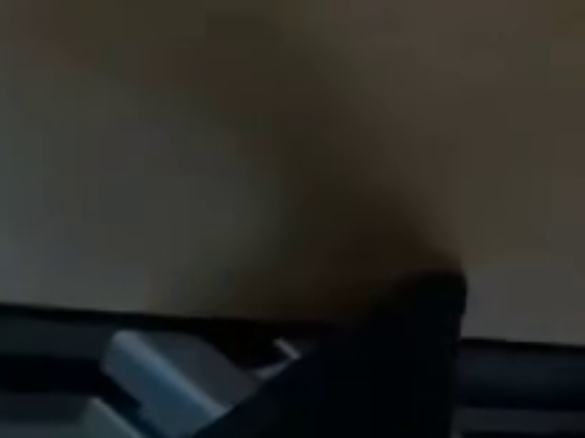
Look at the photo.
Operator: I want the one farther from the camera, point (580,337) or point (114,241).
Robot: point (580,337)
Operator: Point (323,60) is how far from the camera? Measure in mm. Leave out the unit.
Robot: 76
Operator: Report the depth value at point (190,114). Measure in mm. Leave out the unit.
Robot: 79
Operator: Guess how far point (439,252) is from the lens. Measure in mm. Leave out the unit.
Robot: 97
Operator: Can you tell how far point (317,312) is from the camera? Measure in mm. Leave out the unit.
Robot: 101
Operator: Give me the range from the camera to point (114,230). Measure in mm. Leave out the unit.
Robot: 88
